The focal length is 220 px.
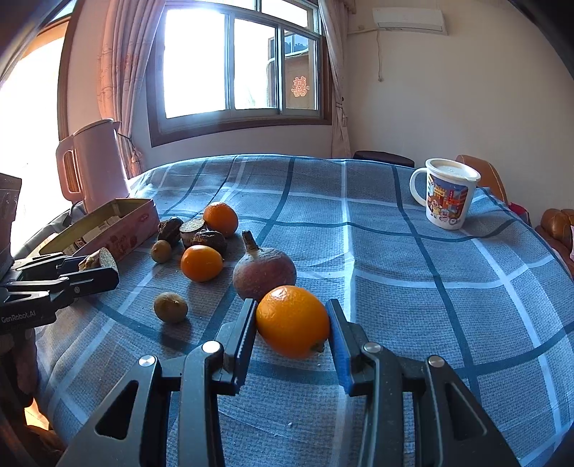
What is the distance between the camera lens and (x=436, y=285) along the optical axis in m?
0.186

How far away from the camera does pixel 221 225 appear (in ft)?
0.849

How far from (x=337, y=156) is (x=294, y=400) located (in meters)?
2.489

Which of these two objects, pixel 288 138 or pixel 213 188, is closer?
pixel 213 188

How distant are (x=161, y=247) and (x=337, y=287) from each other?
0.649 ft

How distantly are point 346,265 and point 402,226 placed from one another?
146mm

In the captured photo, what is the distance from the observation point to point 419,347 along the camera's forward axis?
0.129m

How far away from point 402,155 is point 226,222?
7.885 feet

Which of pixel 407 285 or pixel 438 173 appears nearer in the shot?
pixel 407 285

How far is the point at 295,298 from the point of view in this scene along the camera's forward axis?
10.2 cm

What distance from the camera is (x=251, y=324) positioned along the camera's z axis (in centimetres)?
9.7

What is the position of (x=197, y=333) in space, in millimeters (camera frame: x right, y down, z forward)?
(-71, 77, 150)

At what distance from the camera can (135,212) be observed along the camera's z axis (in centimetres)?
25.9

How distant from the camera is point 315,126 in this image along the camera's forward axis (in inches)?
79.91

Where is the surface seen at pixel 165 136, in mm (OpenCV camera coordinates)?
(-706, -581, 1061)

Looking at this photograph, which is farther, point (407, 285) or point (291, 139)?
point (291, 139)

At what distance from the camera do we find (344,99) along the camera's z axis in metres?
2.103
